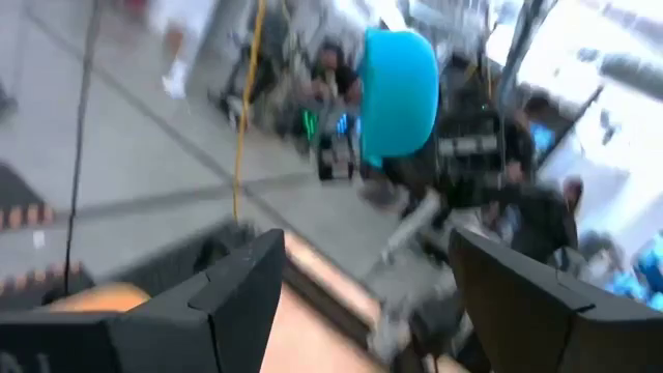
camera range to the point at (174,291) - 0.07 m
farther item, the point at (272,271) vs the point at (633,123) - the point at (633,123)
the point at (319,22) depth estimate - 4.27 m
